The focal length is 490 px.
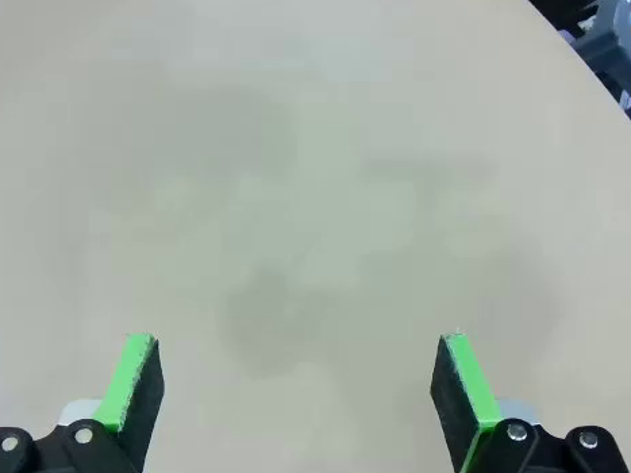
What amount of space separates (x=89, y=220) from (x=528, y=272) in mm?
265

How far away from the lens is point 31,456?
0.081 metres

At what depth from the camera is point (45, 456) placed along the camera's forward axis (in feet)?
0.277

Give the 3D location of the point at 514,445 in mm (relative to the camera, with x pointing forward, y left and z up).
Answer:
(87, -40, -42)

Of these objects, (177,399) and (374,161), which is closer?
(177,399)

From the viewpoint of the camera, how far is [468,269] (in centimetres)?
28.5

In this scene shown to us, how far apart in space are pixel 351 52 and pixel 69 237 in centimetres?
19.4

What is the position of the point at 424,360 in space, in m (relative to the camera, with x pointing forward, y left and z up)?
(0.273, -0.064, -0.072)

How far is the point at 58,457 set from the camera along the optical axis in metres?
0.085

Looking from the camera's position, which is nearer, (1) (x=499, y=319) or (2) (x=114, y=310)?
(2) (x=114, y=310)

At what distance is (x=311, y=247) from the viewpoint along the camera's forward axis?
0.865 feet

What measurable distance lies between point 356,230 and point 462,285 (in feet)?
0.245

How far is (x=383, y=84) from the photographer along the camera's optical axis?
283 mm

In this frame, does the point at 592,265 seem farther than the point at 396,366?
Yes

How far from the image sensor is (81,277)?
0.234m

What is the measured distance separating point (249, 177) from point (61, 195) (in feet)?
0.338

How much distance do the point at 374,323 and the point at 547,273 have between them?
127 mm

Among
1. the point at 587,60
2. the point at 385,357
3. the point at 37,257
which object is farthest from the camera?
the point at 587,60

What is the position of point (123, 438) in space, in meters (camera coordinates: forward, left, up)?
(0.094, 0.041, -0.044)

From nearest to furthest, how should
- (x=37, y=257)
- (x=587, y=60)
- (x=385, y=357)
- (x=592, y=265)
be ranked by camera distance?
1. (x=37, y=257)
2. (x=385, y=357)
3. (x=592, y=265)
4. (x=587, y=60)

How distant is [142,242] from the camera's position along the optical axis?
24.3 centimetres

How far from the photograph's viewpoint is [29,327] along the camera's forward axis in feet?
0.739

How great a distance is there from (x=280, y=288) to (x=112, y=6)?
0.192 metres
